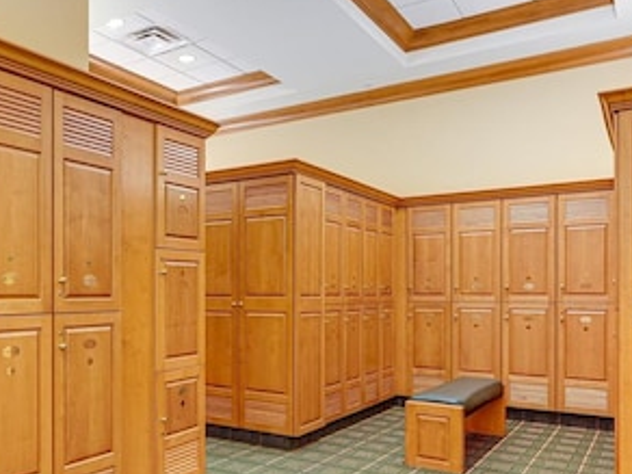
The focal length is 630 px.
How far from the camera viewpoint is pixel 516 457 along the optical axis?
5.42 metres

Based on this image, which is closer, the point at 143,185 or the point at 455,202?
the point at 143,185

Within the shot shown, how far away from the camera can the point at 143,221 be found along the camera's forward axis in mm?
3552

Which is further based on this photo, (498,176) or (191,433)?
(498,176)

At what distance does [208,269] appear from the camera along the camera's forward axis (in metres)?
5.57

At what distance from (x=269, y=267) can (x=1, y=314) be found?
9.72 ft

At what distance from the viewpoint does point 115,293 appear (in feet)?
10.8

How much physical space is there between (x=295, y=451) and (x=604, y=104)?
3.25m

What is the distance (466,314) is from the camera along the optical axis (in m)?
7.36

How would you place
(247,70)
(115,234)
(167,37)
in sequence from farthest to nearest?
(247,70) → (167,37) → (115,234)

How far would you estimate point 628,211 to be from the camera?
12.3 feet

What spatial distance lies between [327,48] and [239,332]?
315 centimetres

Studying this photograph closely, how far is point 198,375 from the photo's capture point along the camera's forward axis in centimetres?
396

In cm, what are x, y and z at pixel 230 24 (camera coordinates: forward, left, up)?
(605, 83, 197)

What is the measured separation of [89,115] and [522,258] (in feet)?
17.0

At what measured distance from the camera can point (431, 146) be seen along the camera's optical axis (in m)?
8.17

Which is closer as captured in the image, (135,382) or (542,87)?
(135,382)

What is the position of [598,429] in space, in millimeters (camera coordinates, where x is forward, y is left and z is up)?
(6640, -2609, -1864)

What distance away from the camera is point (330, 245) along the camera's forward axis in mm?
6022

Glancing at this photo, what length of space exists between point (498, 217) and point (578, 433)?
7.42 ft

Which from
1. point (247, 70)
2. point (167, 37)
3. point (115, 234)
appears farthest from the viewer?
point (247, 70)

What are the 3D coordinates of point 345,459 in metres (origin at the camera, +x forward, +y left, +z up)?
(5.06, -0.21, -1.77)

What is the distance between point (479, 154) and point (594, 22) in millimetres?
1705
